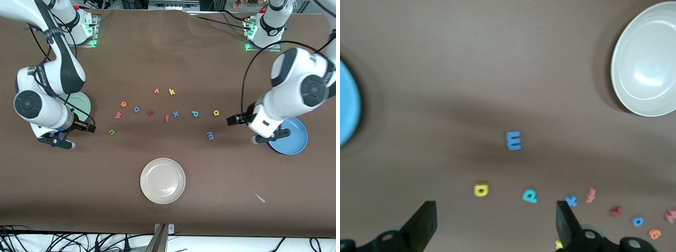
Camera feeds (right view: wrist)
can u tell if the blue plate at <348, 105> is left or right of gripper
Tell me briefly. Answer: Left, no doubt.
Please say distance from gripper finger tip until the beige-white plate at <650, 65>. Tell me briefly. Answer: About 404 millimetres straight-line.
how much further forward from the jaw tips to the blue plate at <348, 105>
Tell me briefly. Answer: About 166 millimetres along the axis.
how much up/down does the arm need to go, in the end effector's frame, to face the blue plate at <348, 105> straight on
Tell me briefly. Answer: 85 millimetres up.
